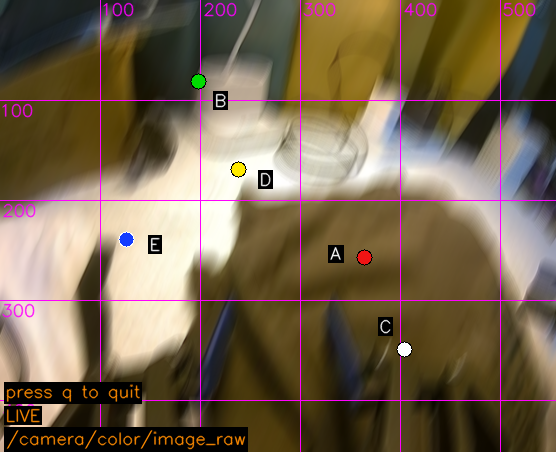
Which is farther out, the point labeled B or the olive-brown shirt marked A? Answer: point labeled B
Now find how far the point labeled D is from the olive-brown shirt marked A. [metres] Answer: 0.145
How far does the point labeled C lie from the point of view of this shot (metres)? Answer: 0.121
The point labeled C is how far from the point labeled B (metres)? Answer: 0.309
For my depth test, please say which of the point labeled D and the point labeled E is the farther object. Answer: point labeled D
